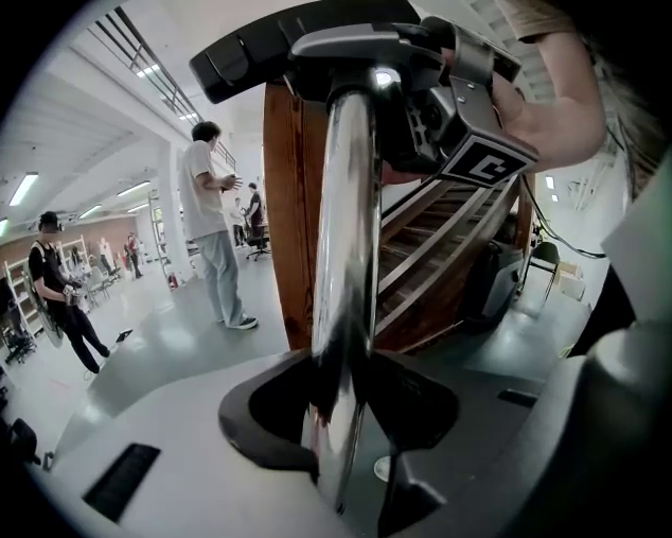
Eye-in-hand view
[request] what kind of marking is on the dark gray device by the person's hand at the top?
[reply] it has a black and white square marker on it.
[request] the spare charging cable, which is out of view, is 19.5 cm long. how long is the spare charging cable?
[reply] 19.5 cm
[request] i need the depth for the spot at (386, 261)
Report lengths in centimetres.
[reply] around 127.3 cm
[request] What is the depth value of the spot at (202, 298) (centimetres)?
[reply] around 169.8 cm
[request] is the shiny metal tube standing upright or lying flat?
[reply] the shiny tube is standing roughly upright.
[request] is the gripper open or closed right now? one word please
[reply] closed
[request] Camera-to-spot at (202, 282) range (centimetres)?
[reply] around 212.7 cm
